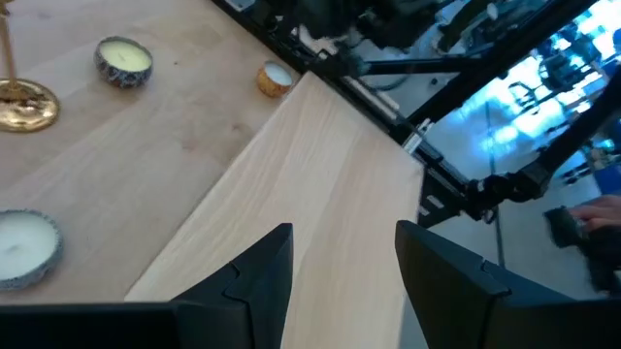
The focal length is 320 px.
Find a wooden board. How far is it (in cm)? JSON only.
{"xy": [322, 175], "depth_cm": 30.9}
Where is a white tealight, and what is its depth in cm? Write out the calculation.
Position in the image: (31, 246)
Opposite edges: (30, 211), (30, 283)
Apparent span = 283 - 211 = 72 px
True span ~ 5.8 cm
Depth = focal length * true span / apparent span = 320 * 5.8 / 72 = 25.8 cm
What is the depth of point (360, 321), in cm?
25.0
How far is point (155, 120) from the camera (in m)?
0.404
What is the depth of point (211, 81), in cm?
49.1
